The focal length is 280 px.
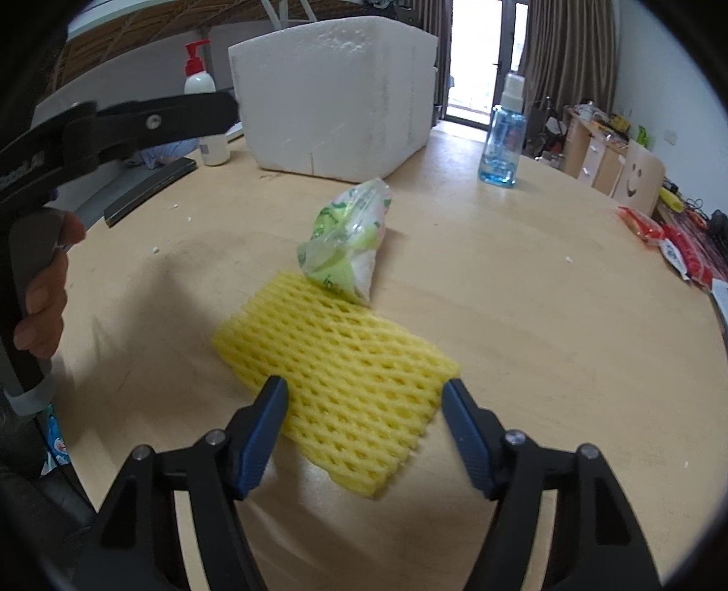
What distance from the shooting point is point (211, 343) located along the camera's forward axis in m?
0.145

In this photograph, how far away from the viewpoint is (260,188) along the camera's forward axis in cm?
25.6

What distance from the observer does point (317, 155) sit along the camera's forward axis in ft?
0.780

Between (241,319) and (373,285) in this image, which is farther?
(373,285)

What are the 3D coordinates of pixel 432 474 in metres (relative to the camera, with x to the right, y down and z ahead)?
(0.030, 0.071, 0.103)

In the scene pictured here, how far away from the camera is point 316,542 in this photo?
0.277 ft

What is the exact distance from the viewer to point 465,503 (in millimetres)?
94

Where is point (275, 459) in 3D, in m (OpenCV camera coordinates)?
(-0.040, 0.067, 0.107)

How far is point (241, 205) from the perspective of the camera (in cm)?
23.7

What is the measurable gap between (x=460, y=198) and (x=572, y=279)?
125 millimetres

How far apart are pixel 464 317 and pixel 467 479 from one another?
0.292ft

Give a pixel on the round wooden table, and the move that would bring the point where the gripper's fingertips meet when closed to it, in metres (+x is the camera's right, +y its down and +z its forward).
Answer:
(546, 282), offset (0.130, -0.056, 0.041)

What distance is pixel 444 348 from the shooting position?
141mm

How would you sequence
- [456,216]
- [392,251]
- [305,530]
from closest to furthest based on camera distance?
1. [305,530]
2. [392,251]
3. [456,216]

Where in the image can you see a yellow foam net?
(346, 387)

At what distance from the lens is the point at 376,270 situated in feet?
0.580

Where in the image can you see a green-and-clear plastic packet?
(348, 239)

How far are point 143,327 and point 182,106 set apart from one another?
15.5 cm

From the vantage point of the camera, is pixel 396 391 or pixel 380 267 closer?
pixel 396 391

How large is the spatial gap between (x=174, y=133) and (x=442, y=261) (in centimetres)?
16.9
